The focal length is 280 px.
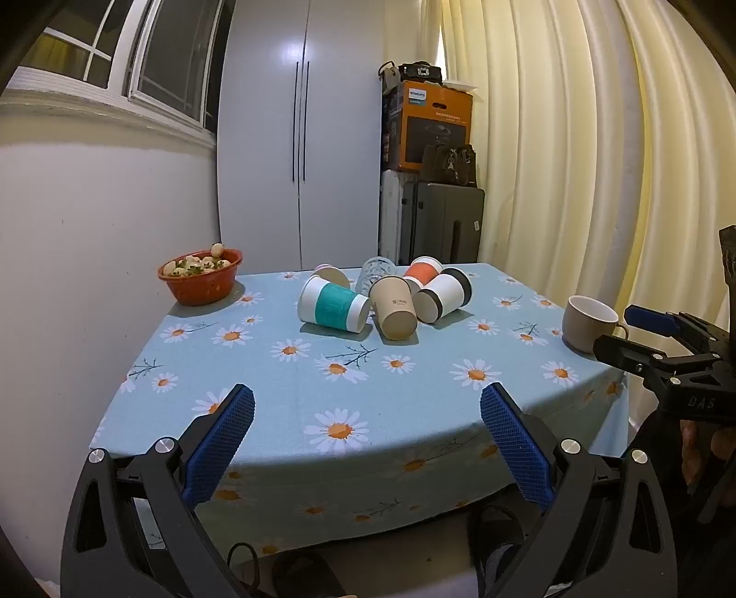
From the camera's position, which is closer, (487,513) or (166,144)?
(487,513)

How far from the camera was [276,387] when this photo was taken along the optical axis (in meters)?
0.30

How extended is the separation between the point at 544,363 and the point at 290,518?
39.5cm

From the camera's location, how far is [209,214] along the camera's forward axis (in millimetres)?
1389

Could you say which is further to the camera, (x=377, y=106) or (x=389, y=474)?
(x=377, y=106)

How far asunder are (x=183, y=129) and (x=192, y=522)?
1.37 m

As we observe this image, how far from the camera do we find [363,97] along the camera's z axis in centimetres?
138.8

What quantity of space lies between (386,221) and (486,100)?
985 mm

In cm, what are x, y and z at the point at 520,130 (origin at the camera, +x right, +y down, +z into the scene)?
(68.8, -80.6, 97.6)

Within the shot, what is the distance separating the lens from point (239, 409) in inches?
3.63

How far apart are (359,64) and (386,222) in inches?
42.71

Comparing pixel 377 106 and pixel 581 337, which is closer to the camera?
pixel 581 337

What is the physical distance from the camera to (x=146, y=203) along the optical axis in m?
0.70

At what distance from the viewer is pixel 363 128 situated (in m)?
1.49

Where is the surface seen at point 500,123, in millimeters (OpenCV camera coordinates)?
(648, -911, 1084)

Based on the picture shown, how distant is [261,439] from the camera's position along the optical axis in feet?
0.77

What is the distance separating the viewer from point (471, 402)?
0.954 feet

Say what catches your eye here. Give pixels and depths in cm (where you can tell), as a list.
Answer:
- brown paper cup (393, 307): 38.6 cm
- pink-rimmed cup (330, 275)
- orange-banded cup (422, 271): 50.9 cm
- curtain (575, 161): 75.5 cm
- beige mug (589, 322): 33.6 cm
- clear glass (377, 271)
